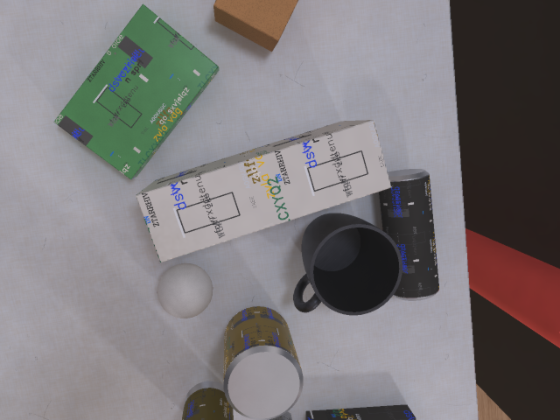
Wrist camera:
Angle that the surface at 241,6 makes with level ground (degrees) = 0
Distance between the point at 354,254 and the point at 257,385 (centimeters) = 18.3
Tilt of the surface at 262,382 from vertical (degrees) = 90
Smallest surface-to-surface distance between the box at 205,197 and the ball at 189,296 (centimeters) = 2.9
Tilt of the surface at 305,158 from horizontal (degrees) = 0
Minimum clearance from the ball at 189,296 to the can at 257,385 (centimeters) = 3.5
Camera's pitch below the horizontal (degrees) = 79
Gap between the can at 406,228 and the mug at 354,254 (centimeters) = 1.3
